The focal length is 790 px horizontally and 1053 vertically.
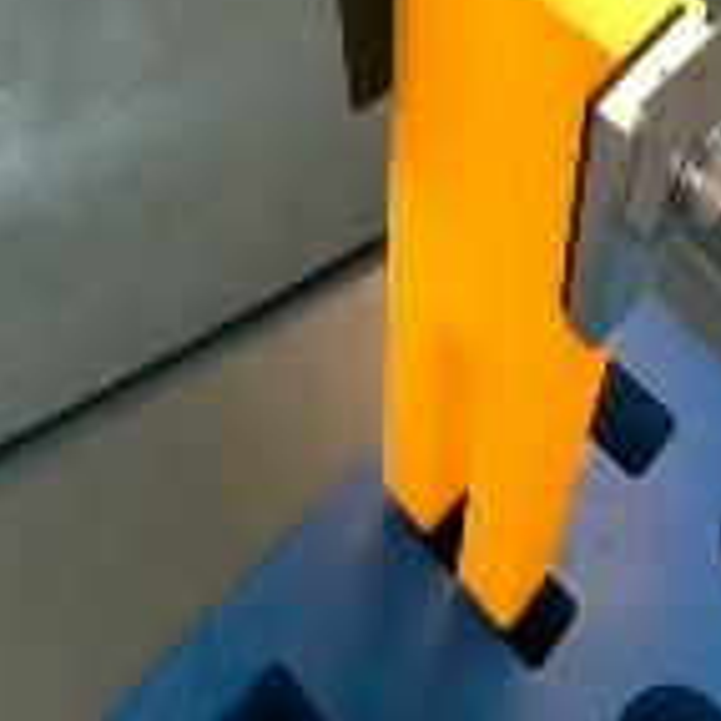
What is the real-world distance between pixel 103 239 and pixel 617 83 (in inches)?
10.46

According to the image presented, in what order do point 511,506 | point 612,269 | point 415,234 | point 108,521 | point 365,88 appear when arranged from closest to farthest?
point 612,269, point 365,88, point 415,234, point 511,506, point 108,521

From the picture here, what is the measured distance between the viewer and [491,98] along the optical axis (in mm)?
136

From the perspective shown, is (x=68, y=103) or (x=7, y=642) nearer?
(x=7, y=642)

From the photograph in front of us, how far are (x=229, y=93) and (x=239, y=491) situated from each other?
132 mm

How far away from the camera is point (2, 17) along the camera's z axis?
320 millimetres

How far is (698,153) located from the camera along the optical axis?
0.101 metres

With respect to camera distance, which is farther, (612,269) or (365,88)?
(365,88)

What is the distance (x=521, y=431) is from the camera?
17.8 cm

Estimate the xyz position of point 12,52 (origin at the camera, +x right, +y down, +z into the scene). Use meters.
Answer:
(-0.136, -0.091, 0.322)

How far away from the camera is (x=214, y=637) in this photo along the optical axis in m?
0.234

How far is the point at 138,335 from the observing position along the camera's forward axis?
13.27 inches

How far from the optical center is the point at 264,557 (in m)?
0.248

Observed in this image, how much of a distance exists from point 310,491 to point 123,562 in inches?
2.77

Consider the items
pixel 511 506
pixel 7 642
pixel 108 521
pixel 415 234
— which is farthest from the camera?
pixel 108 521

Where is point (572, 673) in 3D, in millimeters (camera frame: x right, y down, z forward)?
(62, 69, 226)

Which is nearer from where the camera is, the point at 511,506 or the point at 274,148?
the point at 511,506

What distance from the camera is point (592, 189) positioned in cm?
11.3

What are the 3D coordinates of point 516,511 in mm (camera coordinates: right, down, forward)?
(39, 28, 195)

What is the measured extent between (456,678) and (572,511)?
0.058 metres

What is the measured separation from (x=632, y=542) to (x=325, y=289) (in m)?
0.173

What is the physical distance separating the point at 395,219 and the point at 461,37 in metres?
0.049

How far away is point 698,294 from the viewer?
367mm
